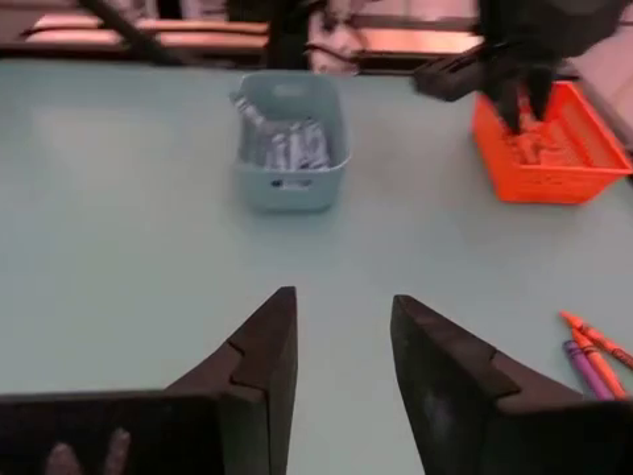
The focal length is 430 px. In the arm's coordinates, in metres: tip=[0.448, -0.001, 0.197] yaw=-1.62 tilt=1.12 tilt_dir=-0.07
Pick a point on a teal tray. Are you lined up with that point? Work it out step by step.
Teal tray: pixel (288, 139)
Where the gripper would land if lowered vertically: below the image
Offset right in the image: about -0.030 m
Offset up in the image: about 0.310 m
Image right, in the arm's axes = (cos(yaw), sin(yaw)) = (cos(-1.62), sin(-1.62)) = (-0.049, -0.999)
Image up, in the arm's axes = (-sin(yaw), cos(yaw)) = (0.999, -0.049)
Move = offset right * image right + offset up * image up = -0.030 * (-0.049, -0.999) + 0.310 * (0.999, -0.049) = (0.311, 0.015) m
Target = tip + move = (0.448, -0.001) + (0.311, 0.015) = (0.759, 0.014) m
Length of the move = sqrt(0.311^2 + 0.015^2) = 0.311 m
Lined up (within 0.02 m)? 0.311 >= 0.02, so no
